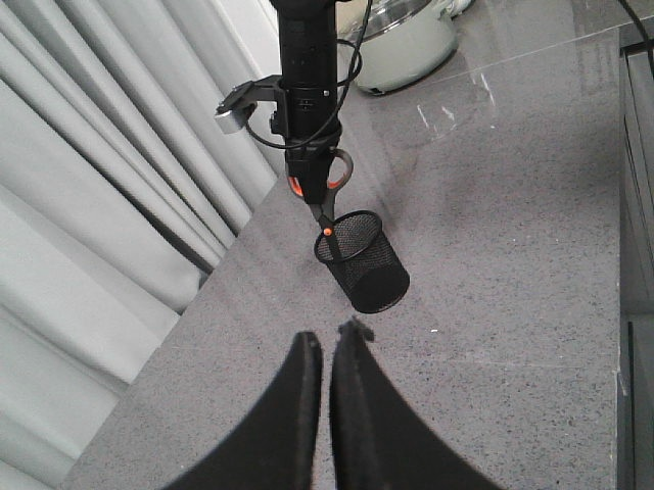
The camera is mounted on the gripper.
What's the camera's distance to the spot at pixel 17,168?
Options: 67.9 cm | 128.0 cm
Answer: 67.9 cm
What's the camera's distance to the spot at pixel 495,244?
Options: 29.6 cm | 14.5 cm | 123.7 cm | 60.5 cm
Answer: 60.5 cm
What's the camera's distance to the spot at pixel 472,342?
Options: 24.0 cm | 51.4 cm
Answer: 51.4 cm
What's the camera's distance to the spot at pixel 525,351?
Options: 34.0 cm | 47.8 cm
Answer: 47.8 cm
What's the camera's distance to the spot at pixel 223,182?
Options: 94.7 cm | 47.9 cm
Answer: 94.7 cm
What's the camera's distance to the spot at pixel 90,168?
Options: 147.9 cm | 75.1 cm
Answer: 75.1 cm
